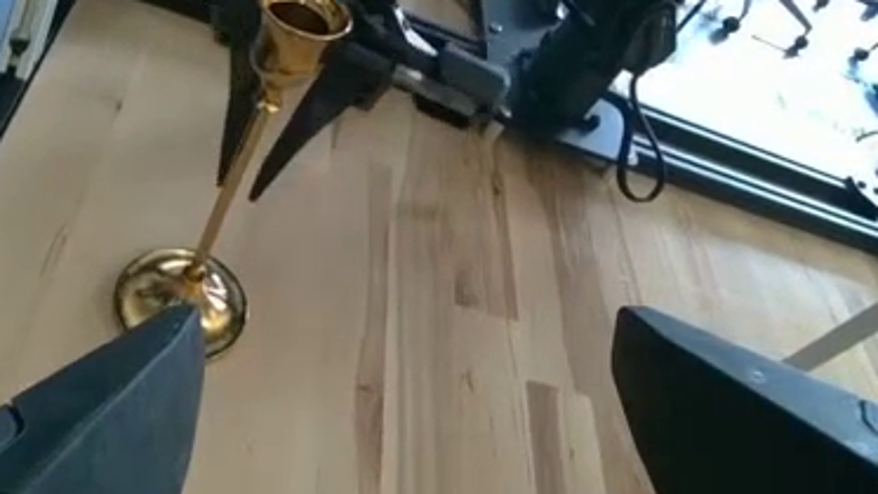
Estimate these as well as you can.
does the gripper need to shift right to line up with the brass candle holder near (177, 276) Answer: no
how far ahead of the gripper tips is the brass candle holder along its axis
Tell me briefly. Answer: Close to 25.9 cm.
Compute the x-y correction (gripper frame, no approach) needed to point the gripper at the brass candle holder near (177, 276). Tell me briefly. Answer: Move the gripper 10.1 cm left and 11.6 cm down.
